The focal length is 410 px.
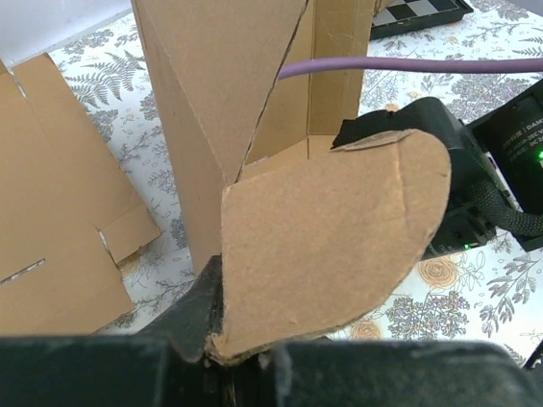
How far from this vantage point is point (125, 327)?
383 mm

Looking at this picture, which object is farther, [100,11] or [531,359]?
[100,11]

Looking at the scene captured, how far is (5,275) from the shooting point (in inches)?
15.86

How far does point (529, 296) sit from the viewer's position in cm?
42.0

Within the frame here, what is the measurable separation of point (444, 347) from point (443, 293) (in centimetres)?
42.1

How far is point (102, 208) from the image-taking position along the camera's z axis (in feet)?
1.47

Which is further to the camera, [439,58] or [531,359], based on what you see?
[439,58]

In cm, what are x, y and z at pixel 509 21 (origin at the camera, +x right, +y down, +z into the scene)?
(36.9, -28.3, 67.2)

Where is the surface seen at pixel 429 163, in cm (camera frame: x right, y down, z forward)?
(2.9, -0.7, 8.0)

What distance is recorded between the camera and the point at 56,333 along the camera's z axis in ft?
1.23

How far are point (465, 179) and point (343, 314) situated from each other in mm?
171

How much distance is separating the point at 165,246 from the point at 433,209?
38.7cm

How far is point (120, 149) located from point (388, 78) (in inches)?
14.77

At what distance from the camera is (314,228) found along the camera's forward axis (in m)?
0.08

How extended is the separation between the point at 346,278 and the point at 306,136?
1.417ft

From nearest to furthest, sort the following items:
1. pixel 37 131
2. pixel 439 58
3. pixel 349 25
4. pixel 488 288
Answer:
pixel 349 25, pixel 488 288, pixel 37 131, pixel 439 58

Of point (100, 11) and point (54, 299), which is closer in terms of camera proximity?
point (54, 299)

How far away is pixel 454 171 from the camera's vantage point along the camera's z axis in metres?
0.21

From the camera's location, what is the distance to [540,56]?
24.65 inches

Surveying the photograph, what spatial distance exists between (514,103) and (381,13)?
1.481 feet

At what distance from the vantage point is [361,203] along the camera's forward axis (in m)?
0.08

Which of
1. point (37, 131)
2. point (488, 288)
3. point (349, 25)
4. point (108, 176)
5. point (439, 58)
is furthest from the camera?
point (439, 58)

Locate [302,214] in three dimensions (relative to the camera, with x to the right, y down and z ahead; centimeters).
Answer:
(0.6, 0.2, 8.3)
